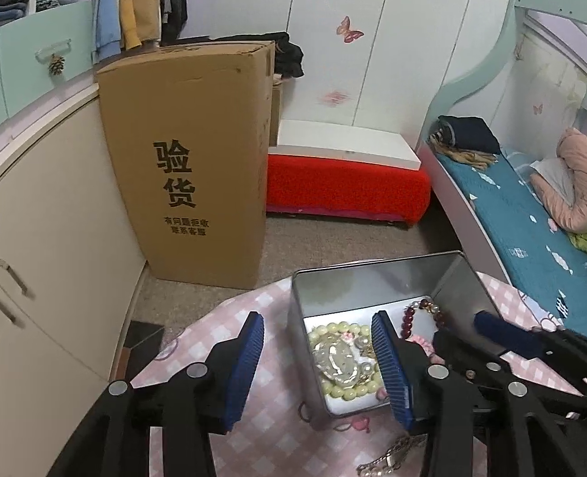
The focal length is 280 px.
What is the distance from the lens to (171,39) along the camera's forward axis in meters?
0.863

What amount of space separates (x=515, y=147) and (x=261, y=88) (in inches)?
64.59

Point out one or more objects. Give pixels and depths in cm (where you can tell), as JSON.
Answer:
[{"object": "bed", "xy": [544, 239], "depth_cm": 80.7}, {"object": "pale green bead bracelet", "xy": [341, 393]}, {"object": "pink checked cloth", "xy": [274, 465], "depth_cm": 14.3}, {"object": "silver chain", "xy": [386, 456]}, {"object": "dark red bead bracelet", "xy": [409, 316]}, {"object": "open metal tin", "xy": [377, 264], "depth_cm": 18.5}]

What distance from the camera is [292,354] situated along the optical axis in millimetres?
204

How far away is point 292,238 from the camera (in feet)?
4.255

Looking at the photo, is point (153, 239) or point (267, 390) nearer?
point (267, 390)

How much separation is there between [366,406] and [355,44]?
1.372 metres

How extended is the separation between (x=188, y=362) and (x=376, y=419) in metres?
0.149

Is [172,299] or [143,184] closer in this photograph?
[143,184]

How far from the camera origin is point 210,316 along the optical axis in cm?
22.4

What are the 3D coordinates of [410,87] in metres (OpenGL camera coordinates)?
(0.573, 0.776, -1.175)

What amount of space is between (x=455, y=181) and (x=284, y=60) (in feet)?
2.863

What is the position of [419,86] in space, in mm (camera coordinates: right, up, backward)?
(619, 784, -1166)

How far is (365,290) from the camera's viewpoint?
0.210 metres

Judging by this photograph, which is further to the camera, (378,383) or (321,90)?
(321,90)

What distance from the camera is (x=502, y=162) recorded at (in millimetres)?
1253

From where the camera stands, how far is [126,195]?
78.3cm

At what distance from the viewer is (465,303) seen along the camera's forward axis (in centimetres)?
19.7
